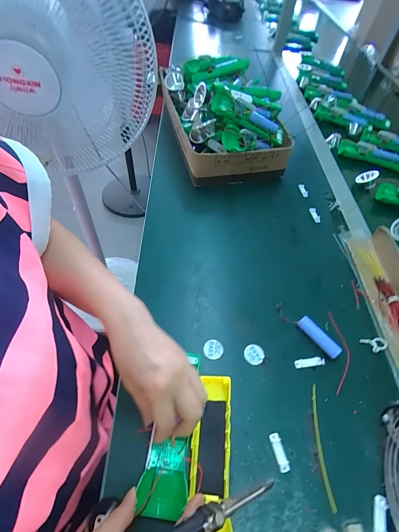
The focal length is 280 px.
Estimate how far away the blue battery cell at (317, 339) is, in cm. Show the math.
Edge pixels: (300, 319), (338, 356)
True span ≈ 7.6 cm
Span in the image = √((338 − 300)² + (356 − 319)²) = 53 px
Depth = focal length × true span / span in the image = 280 × 7.6 / 53 = 40.2 cm
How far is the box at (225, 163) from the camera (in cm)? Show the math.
Edge pixels: (159, 79), (292, 149)
True span ≈ 35.5 cm
Span in the image = √((292 − 159)² + (149 − 79)²) = 150 px
Depth = focal length × true span / span in the image = 280 × 35.5 / 150 = 66.3 cm
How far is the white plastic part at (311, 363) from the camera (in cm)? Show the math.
Edge pixels: (294, 365), (325, 360)
True span ≈ 4.3 cm
Span in the image = √((325 − 294)² + (365 − 360)²) = 31 px
Depth = focal length × true span / span in the image = 280 × 4.3 / 31 = 38.8 cm
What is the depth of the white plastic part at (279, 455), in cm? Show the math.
Edge pixels: (272, 433), (286, 473)
True span ≈ 4.9 cm
Span in the image = √((286 − 272)² + (473 − 433)²) = 42 px
Depth = focal length × true span / span in the image = 280 × 4.9 / 42 = 32.7 cm
